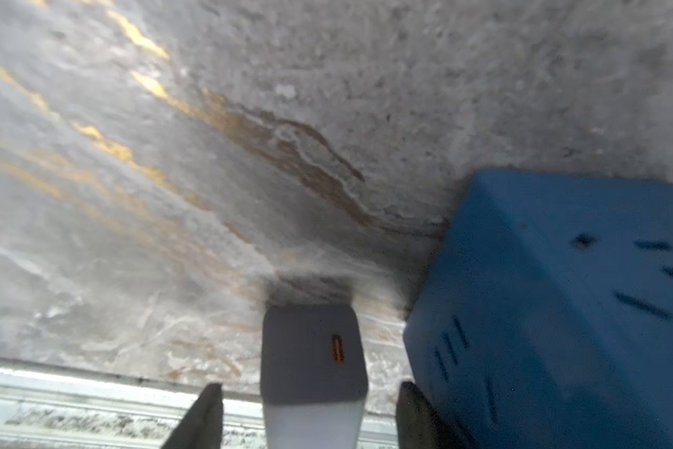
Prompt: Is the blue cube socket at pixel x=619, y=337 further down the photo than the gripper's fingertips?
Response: No.

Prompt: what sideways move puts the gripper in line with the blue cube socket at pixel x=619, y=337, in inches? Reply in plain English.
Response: Measured left/right from the fingertips, the blue cube socket at pixel x=619, y=337 sits 1.6 inches to the right.

